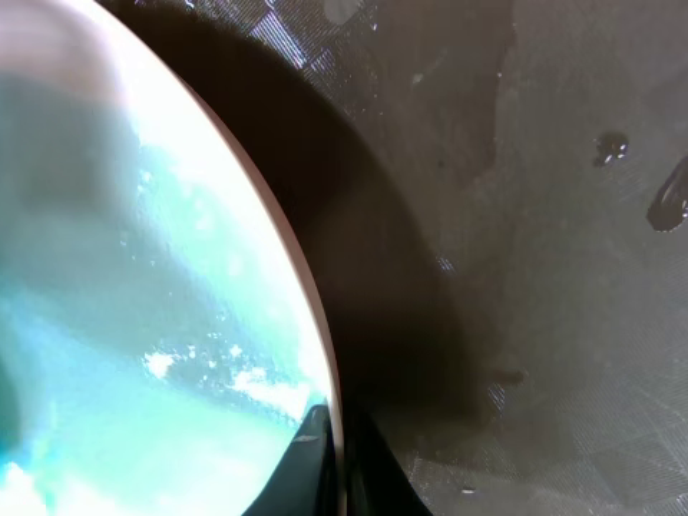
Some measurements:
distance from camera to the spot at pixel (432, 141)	0.081 meters.
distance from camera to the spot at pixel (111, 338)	0.112 meters.
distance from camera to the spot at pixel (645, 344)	0.077 meters.
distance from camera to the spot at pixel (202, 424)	0.108 meters.
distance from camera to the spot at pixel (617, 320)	0.078 meters.
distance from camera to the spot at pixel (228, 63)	0.090 meters.
